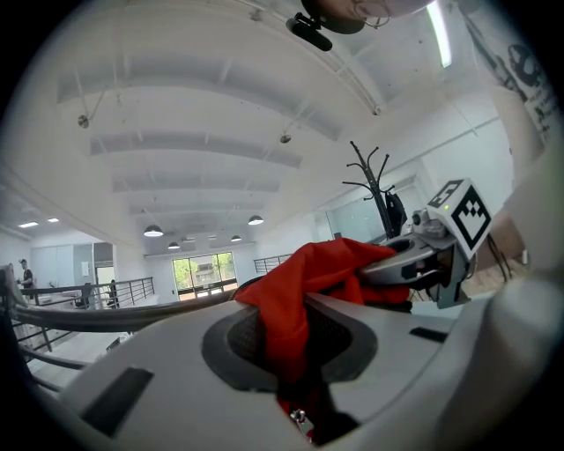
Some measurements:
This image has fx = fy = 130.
The spot at pixel (275, 161) or the spot at pixel (382, 144): which one is farther away from the camera?

The spot at pixel (275, 161)

Which is the more distant of the spot at pixel (260, 107) and the spot at pixel (174, 267)?

The spot at pixel (174, 267)

Depth of the spot at pixel (172, 136) from the viewer? No need to be exact. Write numbers in words.

Two hundred two centimetres

Given 300 centimetres, is the spot at pixel (193, 258) nearer the camera than that? Yes or no?

No

